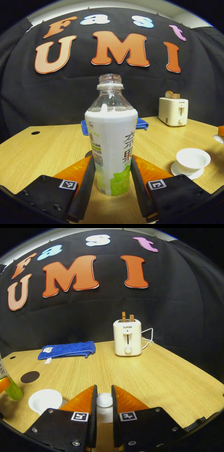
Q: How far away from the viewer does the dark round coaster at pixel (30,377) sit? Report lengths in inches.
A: 10.8in
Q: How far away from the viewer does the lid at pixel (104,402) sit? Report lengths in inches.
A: 4.2in
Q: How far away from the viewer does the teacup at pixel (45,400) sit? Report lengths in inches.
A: 5.1in
